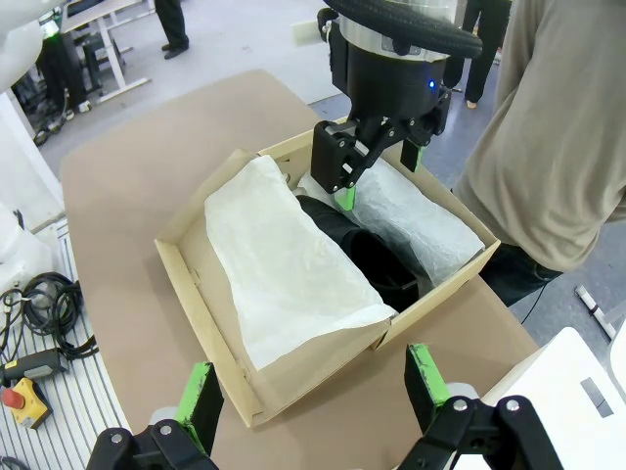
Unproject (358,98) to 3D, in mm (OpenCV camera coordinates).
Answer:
(34, -99, 224)

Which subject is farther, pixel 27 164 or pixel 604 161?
pixel 27 164

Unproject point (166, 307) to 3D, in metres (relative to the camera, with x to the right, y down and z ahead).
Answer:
(-0.229, 0.100, 0.544)

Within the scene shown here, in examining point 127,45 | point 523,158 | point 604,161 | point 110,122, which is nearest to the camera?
point 604,161

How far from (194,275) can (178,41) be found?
2758mm

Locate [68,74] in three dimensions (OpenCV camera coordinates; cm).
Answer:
(-171.4, -122.7, 193.7)

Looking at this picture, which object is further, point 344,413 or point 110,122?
point 110,122

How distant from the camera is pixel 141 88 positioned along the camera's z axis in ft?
7.628

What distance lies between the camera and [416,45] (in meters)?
0.170

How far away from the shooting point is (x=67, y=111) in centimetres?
217.0

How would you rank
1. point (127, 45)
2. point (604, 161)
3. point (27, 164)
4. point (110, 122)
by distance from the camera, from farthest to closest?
point (127, 45)
point (110, 122)
point (27, 164)
point (604, 161)

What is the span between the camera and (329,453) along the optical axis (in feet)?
1.330

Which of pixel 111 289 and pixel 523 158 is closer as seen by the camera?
pixel 523 158

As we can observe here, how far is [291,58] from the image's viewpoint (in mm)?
2280

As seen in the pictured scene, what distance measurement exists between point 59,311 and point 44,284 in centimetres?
8.6

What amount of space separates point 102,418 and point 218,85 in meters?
0.821

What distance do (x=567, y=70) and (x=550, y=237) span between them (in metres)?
0.257

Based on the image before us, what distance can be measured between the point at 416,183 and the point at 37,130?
2875 millimetres

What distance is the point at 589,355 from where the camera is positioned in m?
0.321

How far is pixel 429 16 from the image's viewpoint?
0.534ft

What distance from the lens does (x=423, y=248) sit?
45.2cm

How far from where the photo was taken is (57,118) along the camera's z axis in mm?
2119

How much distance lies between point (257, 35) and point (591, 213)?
2.878m
